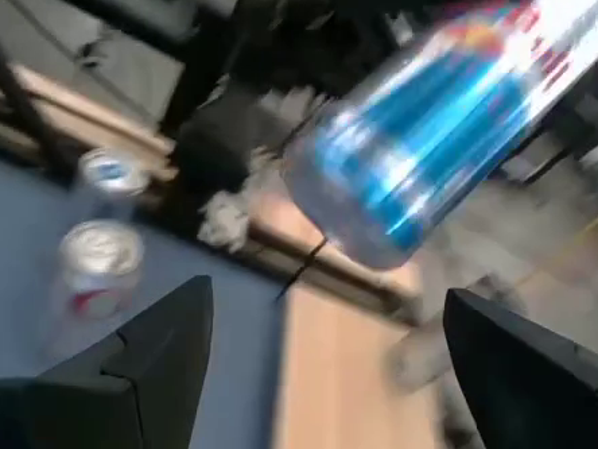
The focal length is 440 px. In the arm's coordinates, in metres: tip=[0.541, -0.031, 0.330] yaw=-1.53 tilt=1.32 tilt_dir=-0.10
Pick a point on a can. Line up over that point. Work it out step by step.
Can: pixel (442, 122)
Where the gripper would land: below the image
Error right in the image ≈ 0.018 m
Error up in the image ≈ 0.056 m
Image right, in the arm's axes = (cos(yaw), sin(yaw)) = (cos(-1.53), sin(-1.53)) = (0.041, -0.999)
Image up, in the arm's axes = (-sin(yaw), cos(yaw)) = (0.999, 0.041)
Move = error right · image right + error up · image up = 0.018 · (0.041, -0.999) + 0.056 · (0.999, 0.041) = (0.057, -0.016) m
Goal = tip + move = (0.541, -0.031) + (0.057, -0.016) = (0.598, -0.047) m
Distance to move = √(0.057² + (-0.016)²) = 0.059 m
Lined up already (within 0.02 m)? 0.059 ≥ 0.02, so no
